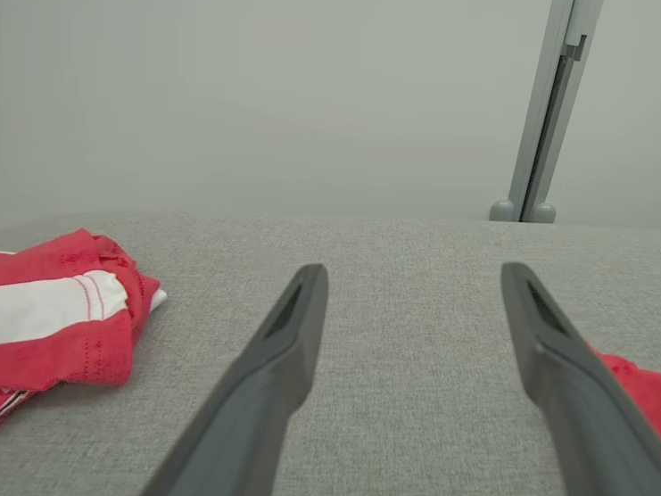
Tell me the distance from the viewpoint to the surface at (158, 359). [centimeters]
25.1 cm
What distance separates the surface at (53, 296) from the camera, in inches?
9.8 in
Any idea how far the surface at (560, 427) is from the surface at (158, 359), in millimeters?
225 mm
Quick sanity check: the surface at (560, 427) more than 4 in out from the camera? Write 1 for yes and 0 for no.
0
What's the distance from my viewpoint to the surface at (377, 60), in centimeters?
61.5 cm
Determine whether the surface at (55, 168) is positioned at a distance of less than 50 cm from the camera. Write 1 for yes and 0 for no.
0
